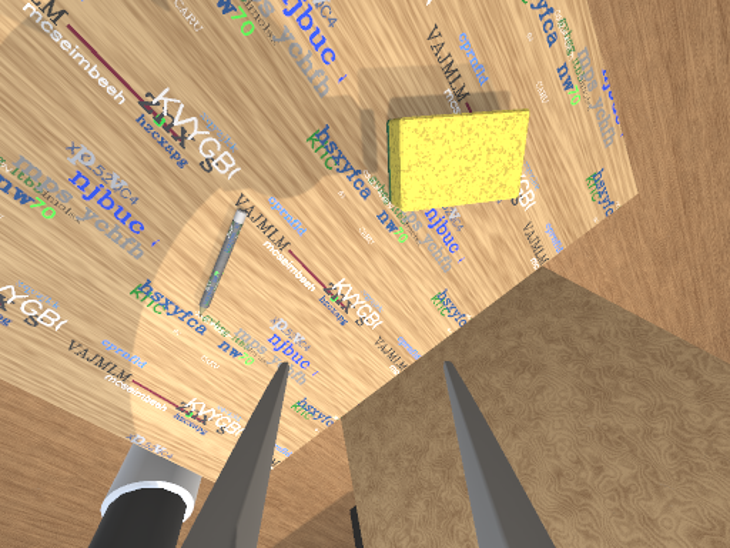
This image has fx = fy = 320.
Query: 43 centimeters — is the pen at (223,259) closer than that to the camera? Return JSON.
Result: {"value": true}
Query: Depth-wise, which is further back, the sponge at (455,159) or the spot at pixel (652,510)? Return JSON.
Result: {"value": "spot at pixel (652,510)"}
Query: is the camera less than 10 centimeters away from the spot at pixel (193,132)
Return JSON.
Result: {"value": false}
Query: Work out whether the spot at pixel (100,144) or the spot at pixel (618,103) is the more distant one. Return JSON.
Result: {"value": "spot at pixel (618,103)"}
